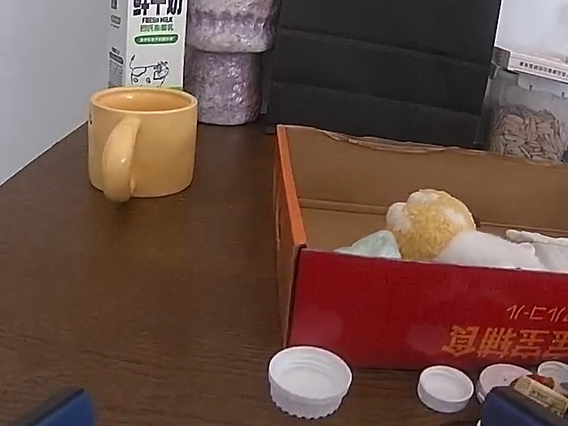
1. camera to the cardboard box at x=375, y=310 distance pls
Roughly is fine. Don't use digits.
twelve inches
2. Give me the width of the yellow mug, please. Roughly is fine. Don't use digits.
four inches
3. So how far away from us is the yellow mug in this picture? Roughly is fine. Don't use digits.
nineteen inches
